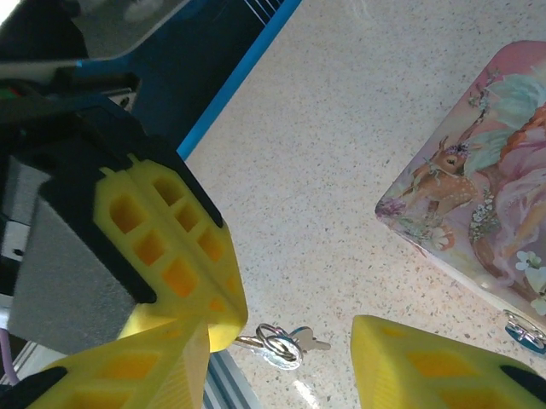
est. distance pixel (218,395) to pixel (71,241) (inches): 15.0
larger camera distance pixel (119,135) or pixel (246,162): pixel (246,162)
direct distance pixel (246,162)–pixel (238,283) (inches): 17.7
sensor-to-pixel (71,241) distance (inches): 3.0
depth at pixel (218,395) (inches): 15.4
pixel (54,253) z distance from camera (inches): 3.1
